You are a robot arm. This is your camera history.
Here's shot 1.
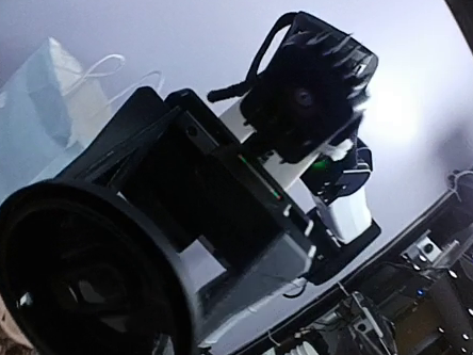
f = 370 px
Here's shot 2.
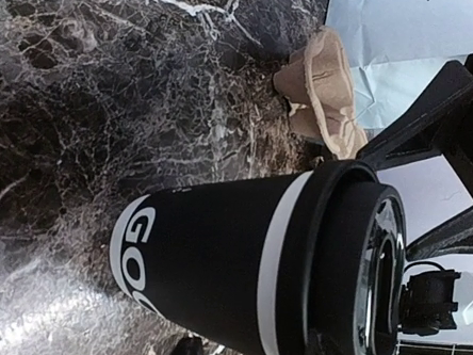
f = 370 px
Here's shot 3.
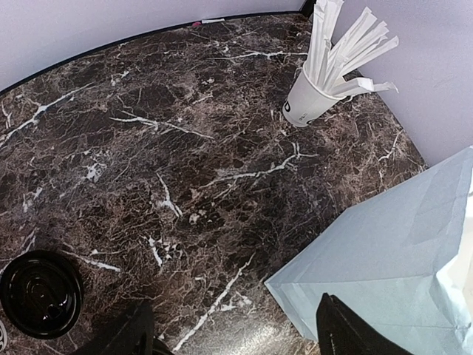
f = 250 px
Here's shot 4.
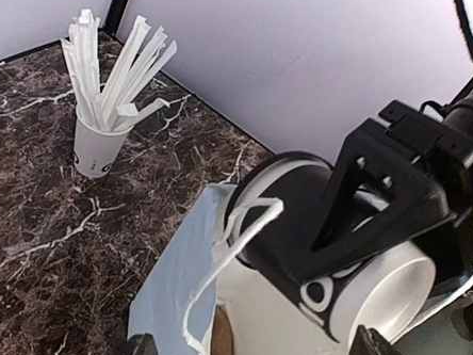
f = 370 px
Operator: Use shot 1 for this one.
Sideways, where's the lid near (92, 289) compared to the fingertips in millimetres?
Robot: left by 61 mm
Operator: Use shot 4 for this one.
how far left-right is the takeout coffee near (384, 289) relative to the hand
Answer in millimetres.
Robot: right by 60 mm
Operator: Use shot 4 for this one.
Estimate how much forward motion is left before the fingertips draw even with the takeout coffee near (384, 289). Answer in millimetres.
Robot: around 53 mm
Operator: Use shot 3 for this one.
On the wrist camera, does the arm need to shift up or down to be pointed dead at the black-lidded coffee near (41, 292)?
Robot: down
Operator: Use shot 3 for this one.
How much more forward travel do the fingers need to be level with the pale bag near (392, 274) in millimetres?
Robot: around 41 mm
